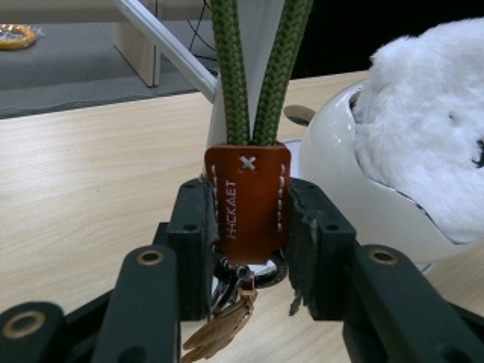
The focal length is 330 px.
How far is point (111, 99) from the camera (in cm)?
148.6
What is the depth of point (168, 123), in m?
0.34
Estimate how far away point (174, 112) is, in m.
0.36
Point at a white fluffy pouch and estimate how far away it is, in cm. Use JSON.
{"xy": [448, 108], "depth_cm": 19.1}
